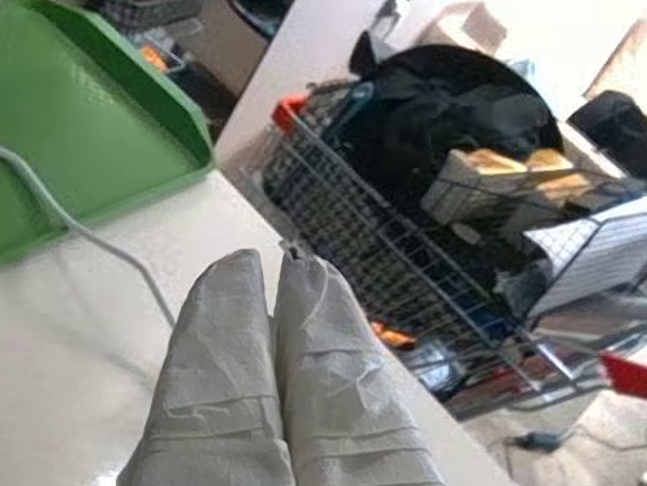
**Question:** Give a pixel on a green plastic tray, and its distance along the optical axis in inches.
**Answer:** column 57, row 136, 33.7 in

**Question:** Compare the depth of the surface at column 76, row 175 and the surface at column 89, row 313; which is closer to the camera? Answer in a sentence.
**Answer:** That's the surface at column 89, row 313.

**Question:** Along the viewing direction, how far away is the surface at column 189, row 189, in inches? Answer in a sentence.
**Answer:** It's about 36.1 in away.

